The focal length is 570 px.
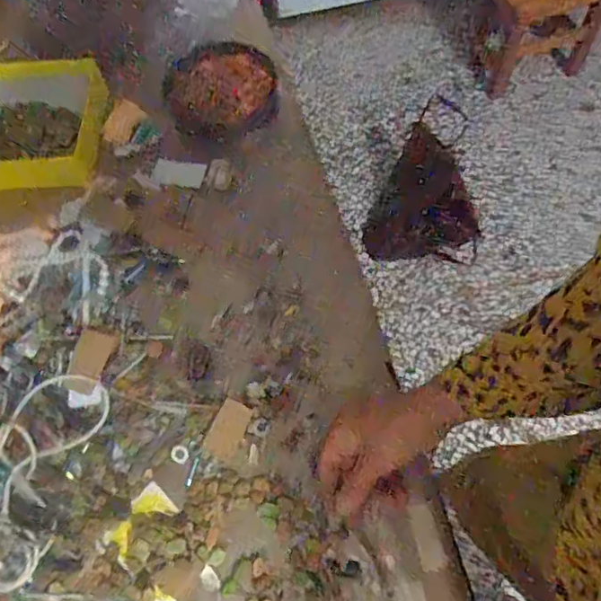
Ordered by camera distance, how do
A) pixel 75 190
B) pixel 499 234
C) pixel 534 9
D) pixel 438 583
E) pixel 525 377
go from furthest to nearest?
pixel 534 9, pixel 499 234, pixel 75 190, pixel 438 583, pixel 525 377

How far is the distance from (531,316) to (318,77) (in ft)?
4.726

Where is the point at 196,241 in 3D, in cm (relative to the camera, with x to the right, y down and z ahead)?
(-11.2, -6.4, 61.1)

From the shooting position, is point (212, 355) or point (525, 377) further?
point (212, 355)

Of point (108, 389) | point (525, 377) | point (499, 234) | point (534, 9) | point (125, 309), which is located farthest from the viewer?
point (534, 9)

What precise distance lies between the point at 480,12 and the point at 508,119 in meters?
0.333

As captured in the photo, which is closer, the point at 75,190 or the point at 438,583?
the point at 438,583

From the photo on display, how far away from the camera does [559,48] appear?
5.561 feet

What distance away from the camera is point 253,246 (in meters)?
0.613

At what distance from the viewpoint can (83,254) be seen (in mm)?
590

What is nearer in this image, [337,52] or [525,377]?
[525,377]

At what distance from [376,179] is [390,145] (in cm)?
12.1

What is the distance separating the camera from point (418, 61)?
5.641 feet

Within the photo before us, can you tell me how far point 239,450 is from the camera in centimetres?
50.9

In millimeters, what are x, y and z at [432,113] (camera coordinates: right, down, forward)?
(377, -533, 1633)

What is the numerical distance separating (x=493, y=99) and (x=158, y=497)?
154.3cm

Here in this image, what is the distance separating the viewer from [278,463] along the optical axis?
505 mm

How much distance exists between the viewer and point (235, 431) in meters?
0.515

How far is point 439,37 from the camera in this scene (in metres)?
1.735

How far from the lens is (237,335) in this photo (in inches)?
22.14

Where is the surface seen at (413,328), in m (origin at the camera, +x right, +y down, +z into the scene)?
(0.271, 0.067, 1.362)

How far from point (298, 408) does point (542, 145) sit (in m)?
1.355

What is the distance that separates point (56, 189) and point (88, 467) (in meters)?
0.317
